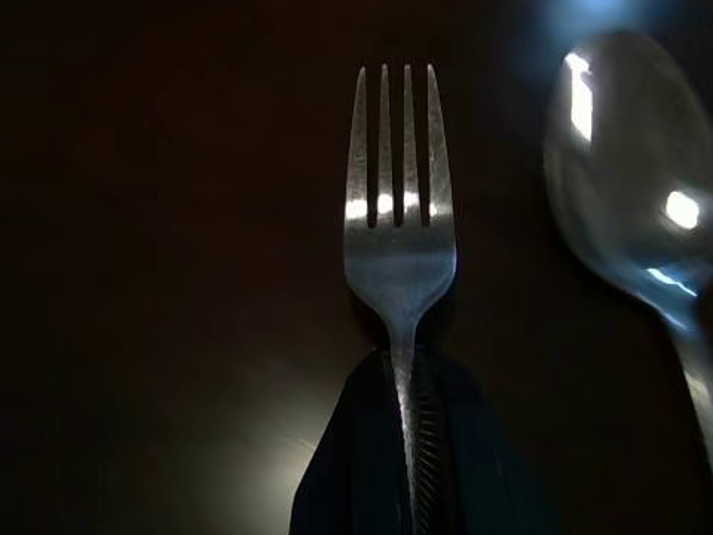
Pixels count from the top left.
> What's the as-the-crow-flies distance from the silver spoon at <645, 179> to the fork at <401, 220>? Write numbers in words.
five centimetres
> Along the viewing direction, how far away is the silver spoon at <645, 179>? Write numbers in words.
twelve centimetres
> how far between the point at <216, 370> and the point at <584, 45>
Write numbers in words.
ten centimetres
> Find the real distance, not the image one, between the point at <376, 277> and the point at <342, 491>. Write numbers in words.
five centimetres
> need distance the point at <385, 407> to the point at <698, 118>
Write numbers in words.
nine centimetres
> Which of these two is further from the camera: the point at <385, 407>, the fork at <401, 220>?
the fork at <401, 220>
